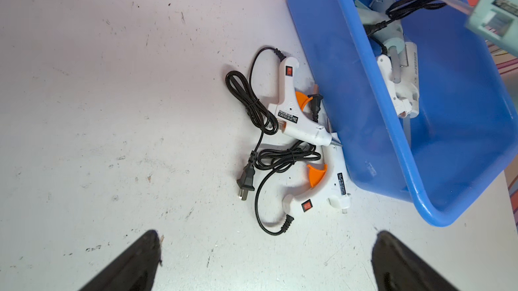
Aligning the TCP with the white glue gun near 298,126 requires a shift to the right.
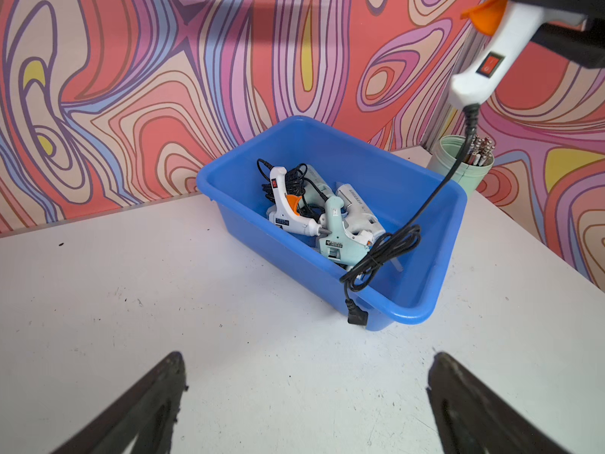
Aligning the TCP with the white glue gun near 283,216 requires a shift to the left.
